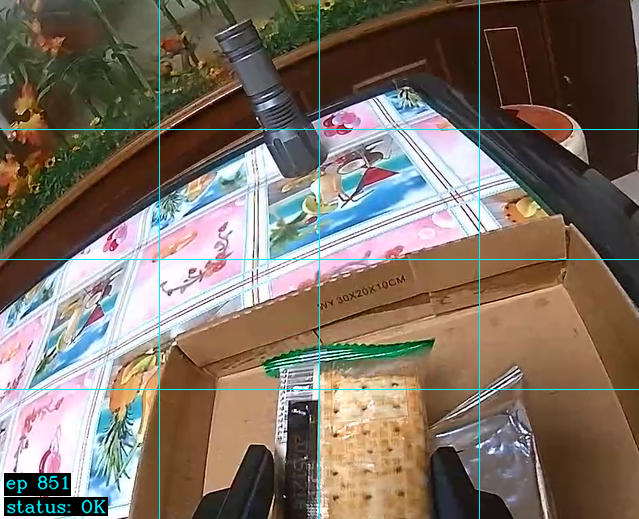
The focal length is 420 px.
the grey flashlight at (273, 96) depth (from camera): 341 mm.
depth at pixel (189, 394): 201 mm.
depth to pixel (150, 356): 274 mm.
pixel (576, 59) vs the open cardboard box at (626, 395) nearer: The open cardboard box at (626, 395).
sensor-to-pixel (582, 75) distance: 1023 mm.
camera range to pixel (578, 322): 160 mm.
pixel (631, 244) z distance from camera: 179 mm.
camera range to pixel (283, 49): 1078 mm.
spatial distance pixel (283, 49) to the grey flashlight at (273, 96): 871 mm.
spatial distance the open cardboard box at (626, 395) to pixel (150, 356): 285 mm.
